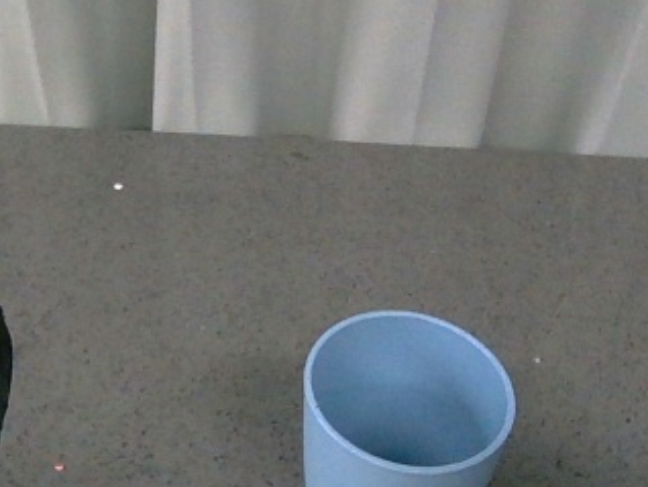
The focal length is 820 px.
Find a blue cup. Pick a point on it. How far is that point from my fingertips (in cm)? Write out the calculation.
Where the fingertips would meet: pixel (337, 338), depth ~ 10.2 cm
Blue cup: pixel (410, 404), depth ~ 36.2 cm
Forward = object depth - fingertip depth = 36.2 - 10.2 = 26.0 cm
Right of the fingertips ~ 5.5 cm
Down from the fingertips ~ 8.5 cm
Total distance = sqrt(forward**2 + right**2 + down**2) = sqrt(26.0**2 + 5.5**2 + 8.5**2) = 27.9 cm
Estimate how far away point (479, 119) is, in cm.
65.1
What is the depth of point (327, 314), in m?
0.492
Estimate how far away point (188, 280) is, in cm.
51.4
